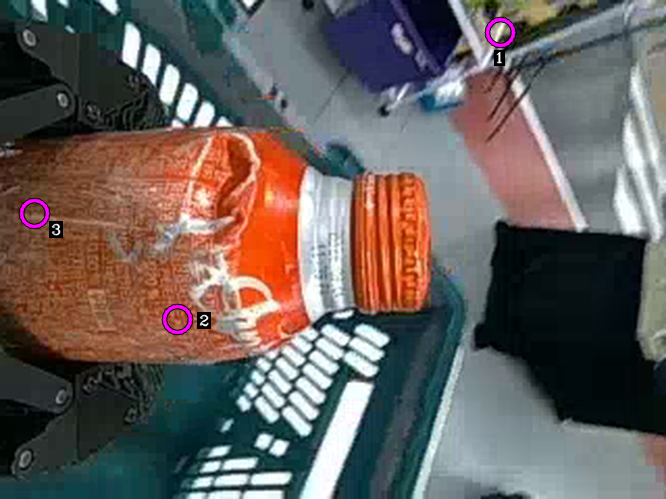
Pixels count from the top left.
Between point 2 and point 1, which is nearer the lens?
Point 2
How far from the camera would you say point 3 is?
Approximately 129 mm
